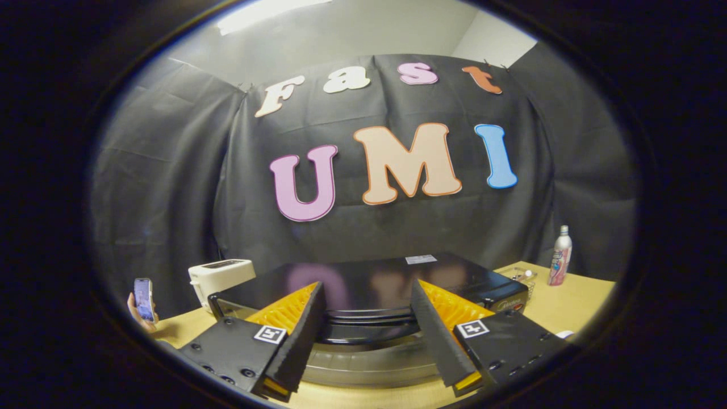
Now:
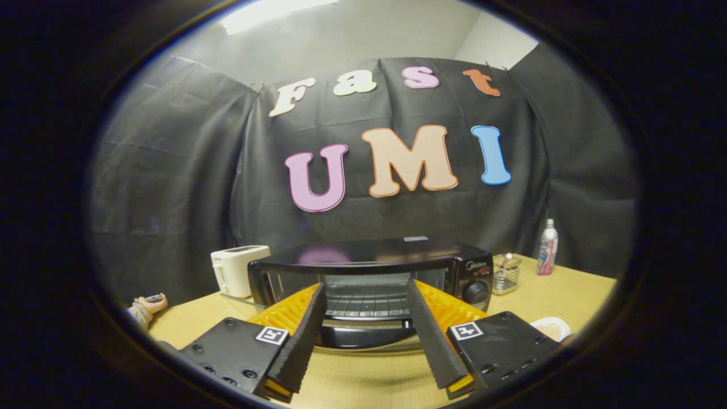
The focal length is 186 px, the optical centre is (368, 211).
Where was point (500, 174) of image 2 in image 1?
[506, 176]
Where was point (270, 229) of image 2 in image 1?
[255, 240]
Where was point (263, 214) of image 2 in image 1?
[248, 223]
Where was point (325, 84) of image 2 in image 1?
[315, 81]
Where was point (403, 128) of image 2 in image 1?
[400, 127]
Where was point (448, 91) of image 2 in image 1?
[447, 87]
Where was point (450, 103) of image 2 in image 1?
[450, 99]
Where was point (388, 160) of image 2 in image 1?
[383, 162]
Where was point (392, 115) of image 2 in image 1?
[387, 113]
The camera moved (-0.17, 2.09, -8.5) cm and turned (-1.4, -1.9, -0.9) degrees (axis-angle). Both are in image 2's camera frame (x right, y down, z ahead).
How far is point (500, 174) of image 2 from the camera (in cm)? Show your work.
Same point in image 1: (506, 176)
Lens distortion: too large to triangulate
Estimated depth ≈ 64.1 cm
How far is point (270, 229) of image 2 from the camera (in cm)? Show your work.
Same point in image 1: (255, 240)
Lens distortion: too large to triangulate
Estimated depth ≈ 78.5 cm
